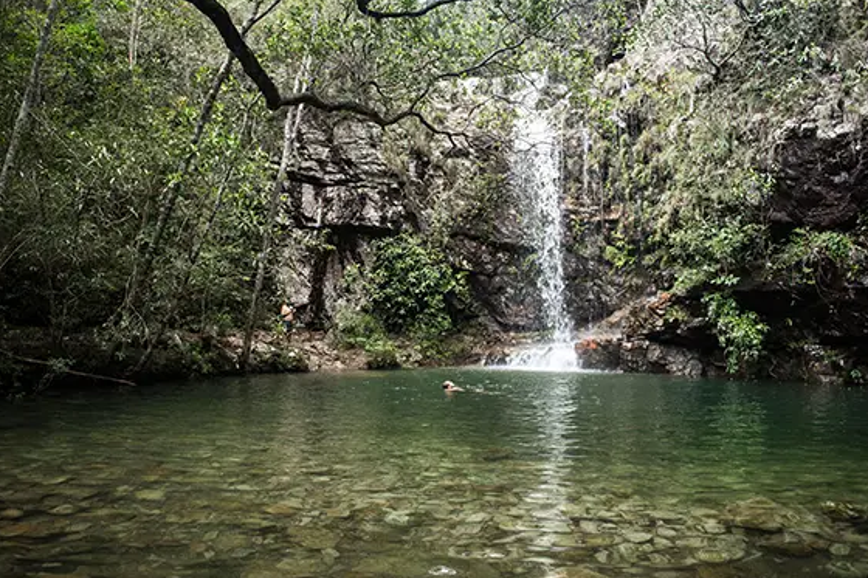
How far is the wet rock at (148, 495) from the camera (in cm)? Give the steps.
Endpoints: (135, 495), (165, 495)
Physical size ≈ 21.7 cm
Apparent size = 165 - 135 = 30 px
Focal length ≈ 570 px
Distance from the camera = focal length * physical size / apparent size = 570 * 21.7 / 30 = 412.3 cm
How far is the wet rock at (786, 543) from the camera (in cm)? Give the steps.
Endpoints: (760, 540), (815, 551)
Physical size ≈ 32.5 cm
Apparent size = sqrt((815 - 760)^2 + (551 - 540)^2) = 56 px
Distance from the camera = focal length * physical size / apparent size = 570 * 32.5 / 56 = 330.8 cm
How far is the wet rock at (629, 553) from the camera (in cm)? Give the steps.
Endpoints: (615, 553), (644, 553)
Physical size ≈ 16.6 cm
Apparent size = 644 - 615 = 29 px
Distance from the camera = focal length * physical size / apparent size = 570 * 16.6 / 29 = 326.3 cm
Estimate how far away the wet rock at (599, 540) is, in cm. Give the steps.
Endpoints: (583, 541), (615, 539)
Physical size ≈ 19.1 cm
Apparent size = sqrt((615 - 583)^2 + (541 - 539)^2) = 32 px
Distance from the camera = focal length * physical size / apparent size = 570 * 19.1 / 32 = 340.2 cm
